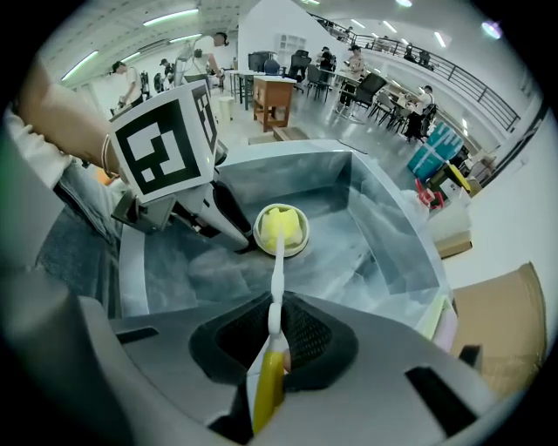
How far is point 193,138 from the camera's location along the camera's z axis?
0.06 m

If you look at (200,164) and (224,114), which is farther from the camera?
(224,114)

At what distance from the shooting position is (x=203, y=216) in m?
0.12

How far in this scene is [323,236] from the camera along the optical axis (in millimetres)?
292

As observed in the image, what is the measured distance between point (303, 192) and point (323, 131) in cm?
196.9

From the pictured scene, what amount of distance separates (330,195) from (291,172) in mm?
144

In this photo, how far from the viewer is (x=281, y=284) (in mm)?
111

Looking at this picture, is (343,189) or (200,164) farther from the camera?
(343,189)

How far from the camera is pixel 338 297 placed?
0.788ft

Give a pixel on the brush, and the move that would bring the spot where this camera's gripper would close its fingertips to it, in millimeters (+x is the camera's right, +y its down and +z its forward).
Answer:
(277, 270), offset (6, -11, 15)

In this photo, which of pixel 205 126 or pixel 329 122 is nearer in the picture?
pixel 205 126

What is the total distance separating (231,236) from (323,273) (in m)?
0.20

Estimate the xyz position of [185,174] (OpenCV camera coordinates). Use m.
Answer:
(-0.063, -0.035, 0.074)

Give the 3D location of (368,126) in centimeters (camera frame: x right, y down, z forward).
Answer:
(187.1, -208.4, 203.8)

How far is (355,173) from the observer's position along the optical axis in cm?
27.5

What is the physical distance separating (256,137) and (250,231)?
1813 millimetres

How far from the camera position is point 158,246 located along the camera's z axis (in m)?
0.24

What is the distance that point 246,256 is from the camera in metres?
0.26
